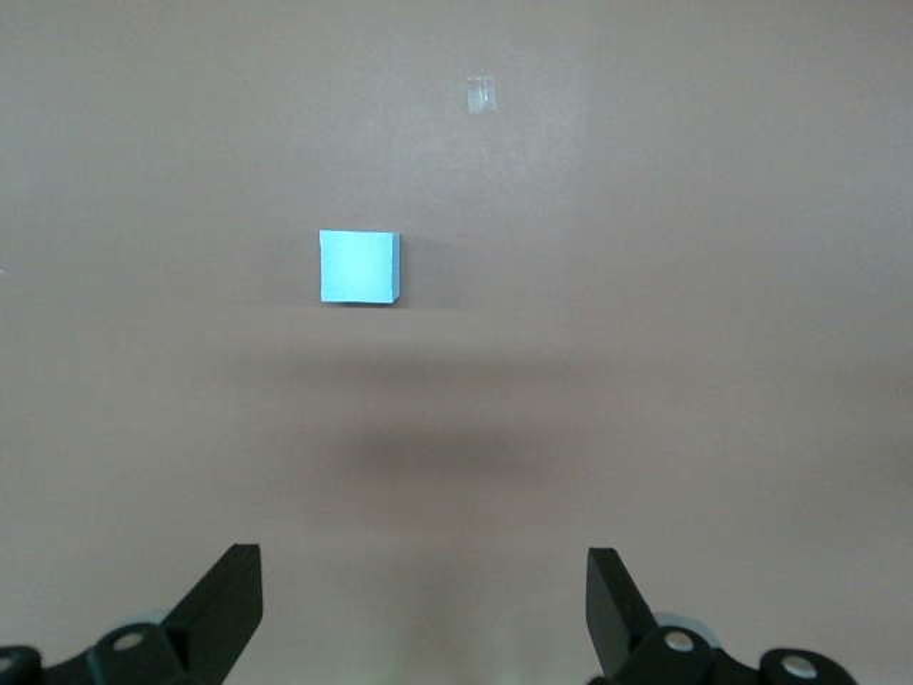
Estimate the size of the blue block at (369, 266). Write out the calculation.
Actual size ≈ 6.7 cm
Edge pixels: (321, 266), (398, 266)
Size in pixels = 398 - 321 = 77 px
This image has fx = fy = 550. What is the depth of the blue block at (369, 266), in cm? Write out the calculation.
Distance = focal length * actual size / size in pixels = 550 * 6.7 / 77 = 47.9 cm
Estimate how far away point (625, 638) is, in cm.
11.5
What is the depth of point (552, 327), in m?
0.54
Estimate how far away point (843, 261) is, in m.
0.53
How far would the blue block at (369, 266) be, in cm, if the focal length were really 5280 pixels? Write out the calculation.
Distance = focal length * actual size / size in pixels = 5280 * 6.7 / 77 = 459.4 cm
